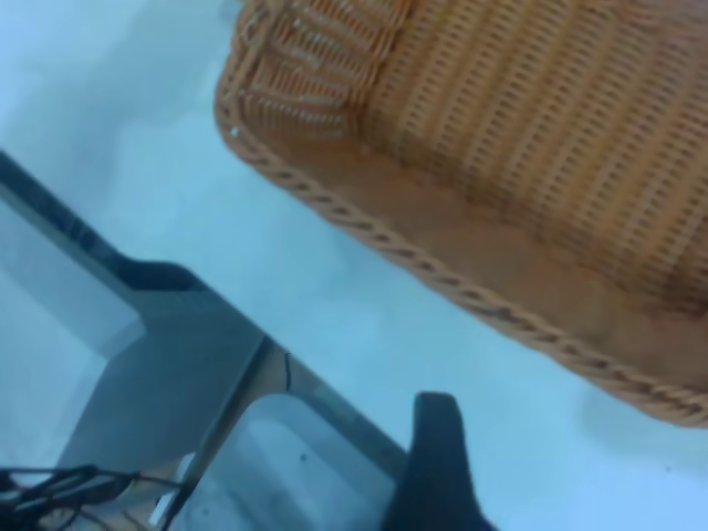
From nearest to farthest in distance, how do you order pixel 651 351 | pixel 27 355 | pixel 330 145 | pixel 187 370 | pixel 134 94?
pixel 651 351, pixel 330 145, pixel 134 94, pixel 27 355, pixel 187 370

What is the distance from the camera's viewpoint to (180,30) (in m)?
0.490

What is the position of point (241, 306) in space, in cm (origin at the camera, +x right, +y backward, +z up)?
(-7.3, -46.1, -2.5)

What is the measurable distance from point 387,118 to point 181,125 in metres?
0.165

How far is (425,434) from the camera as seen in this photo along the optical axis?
0.350 feet

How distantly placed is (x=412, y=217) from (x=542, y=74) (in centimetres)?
11.1

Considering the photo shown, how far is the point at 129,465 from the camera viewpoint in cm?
123.3

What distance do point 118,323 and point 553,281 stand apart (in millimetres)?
859

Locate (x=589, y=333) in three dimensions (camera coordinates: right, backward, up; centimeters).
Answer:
(10.6, -29.7, -2.7)

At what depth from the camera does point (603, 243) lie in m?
0.356

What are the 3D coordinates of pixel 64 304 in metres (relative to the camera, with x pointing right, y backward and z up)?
(-0.448, -1.074, -0.054)

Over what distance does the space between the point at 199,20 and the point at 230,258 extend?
0.565 ft

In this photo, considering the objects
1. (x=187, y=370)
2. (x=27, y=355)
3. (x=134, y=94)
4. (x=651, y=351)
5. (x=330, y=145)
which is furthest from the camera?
(x=187, y=370)

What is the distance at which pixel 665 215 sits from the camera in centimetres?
34.3

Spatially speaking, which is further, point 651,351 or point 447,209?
point 447,209

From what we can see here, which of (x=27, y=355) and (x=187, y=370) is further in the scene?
(x=187, y=370)

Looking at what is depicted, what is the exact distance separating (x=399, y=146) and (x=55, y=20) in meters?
0.327

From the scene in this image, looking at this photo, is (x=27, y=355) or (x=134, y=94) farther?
(x=27, y=355)

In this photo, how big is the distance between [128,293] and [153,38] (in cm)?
70.6

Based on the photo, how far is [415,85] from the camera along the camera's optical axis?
1.316 feet

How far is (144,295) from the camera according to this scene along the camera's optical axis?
45.64 inches

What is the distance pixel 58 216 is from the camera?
131.0cm

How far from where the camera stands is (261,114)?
371 millimetres
